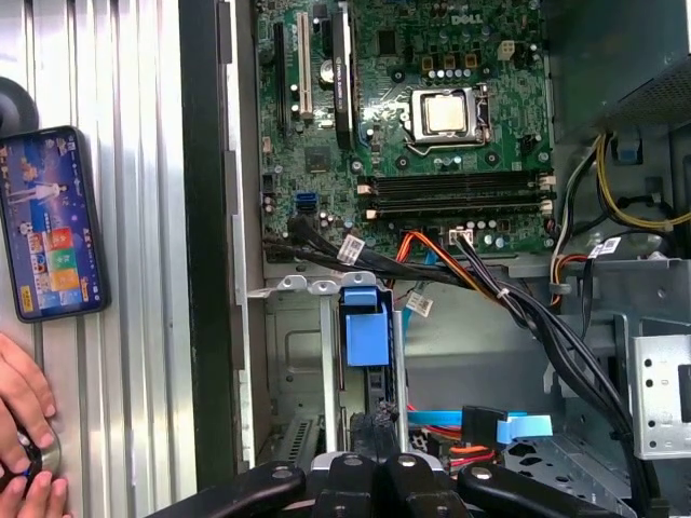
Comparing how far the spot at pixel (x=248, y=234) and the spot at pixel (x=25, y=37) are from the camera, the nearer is the spot at pixel (x=248, y=234).
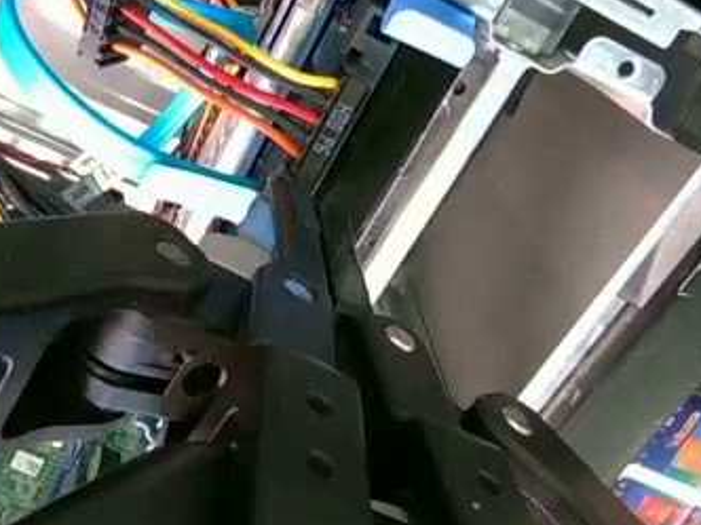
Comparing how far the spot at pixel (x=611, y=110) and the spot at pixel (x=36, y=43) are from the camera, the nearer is the spot at pixel (x=611, y=110).
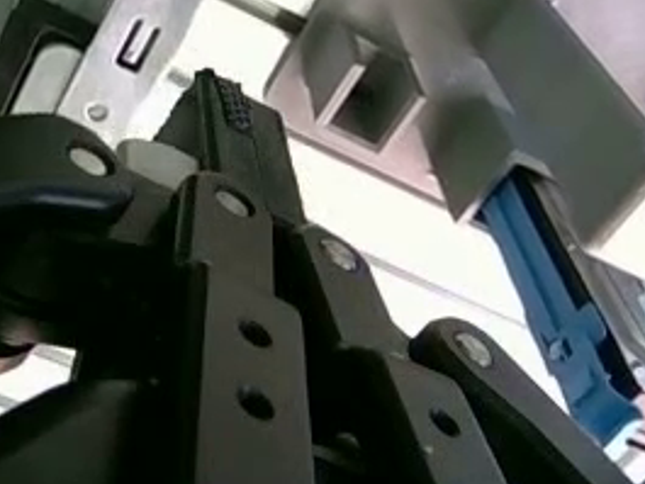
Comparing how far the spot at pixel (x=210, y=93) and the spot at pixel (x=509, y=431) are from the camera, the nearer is the spot at pixel (x=509, y=431).
